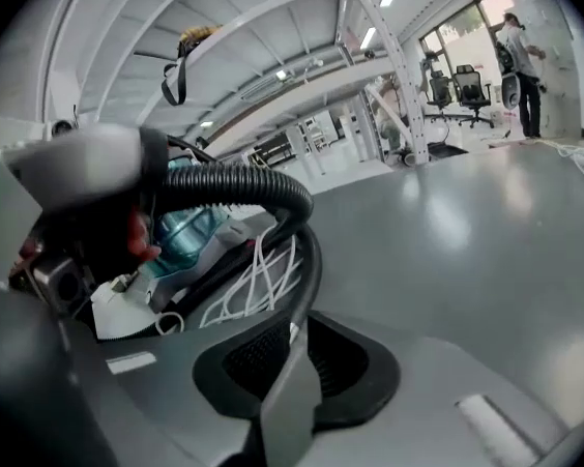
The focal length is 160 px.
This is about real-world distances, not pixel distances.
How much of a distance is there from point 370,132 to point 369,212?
3.000ft

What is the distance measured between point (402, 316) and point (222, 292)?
35.0 cm

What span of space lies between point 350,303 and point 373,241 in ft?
0.424

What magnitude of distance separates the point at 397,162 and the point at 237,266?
158.8 cm

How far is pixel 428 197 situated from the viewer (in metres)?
0.284

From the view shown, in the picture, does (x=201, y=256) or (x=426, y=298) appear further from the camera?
(x=201, y=256)

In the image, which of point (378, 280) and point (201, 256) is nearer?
point (378, 280)

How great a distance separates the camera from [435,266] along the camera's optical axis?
172mm

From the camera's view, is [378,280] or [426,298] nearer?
[426,298]

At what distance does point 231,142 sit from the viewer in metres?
0.536

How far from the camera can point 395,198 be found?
13.33 inches

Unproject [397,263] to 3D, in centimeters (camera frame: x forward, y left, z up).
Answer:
(21.2, -16.2, -4.7)

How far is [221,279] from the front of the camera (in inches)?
13.80

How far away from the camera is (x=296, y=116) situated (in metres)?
0.854

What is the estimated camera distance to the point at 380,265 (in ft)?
0.735

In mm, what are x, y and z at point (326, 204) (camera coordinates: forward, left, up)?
(462, -105, 88)

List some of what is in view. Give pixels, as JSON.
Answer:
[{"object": "hose", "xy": [280, 195]}]

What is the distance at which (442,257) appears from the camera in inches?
6.88
